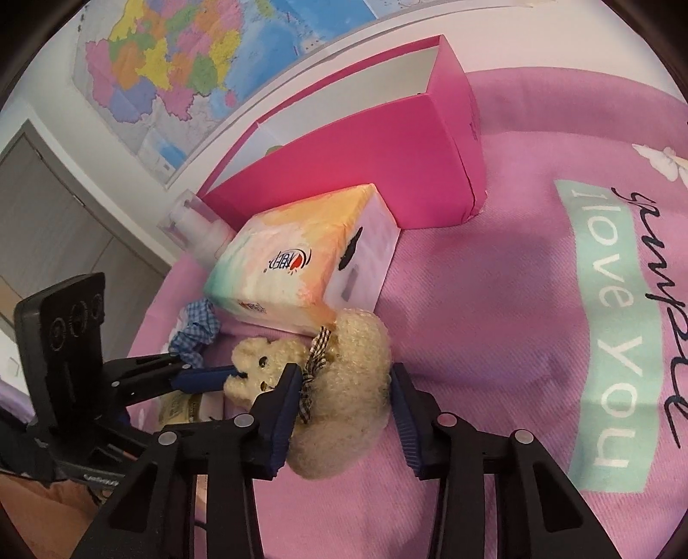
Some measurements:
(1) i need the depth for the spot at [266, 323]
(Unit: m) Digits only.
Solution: 0.182
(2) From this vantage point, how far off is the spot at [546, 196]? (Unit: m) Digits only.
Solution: 0.128
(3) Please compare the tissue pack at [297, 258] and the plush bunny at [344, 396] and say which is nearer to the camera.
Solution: plush bunny
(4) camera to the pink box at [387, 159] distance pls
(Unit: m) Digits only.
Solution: 0.129
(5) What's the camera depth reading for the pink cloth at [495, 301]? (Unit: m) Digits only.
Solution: 0.120
